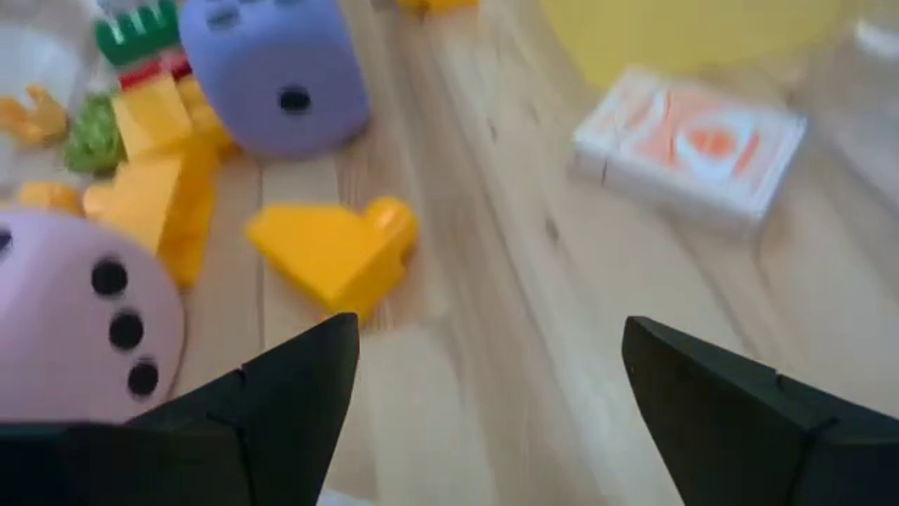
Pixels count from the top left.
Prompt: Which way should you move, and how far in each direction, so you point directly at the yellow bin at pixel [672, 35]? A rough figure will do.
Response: 11 cm right / 8 cm up

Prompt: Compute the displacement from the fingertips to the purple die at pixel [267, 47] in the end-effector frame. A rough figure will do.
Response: 10 cm left / 7 cm up / 14 cm forward

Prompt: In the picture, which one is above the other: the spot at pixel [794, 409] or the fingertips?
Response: the fingertips

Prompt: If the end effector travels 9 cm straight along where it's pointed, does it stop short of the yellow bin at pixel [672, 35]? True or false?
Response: true

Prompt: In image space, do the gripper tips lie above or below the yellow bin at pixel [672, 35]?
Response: below

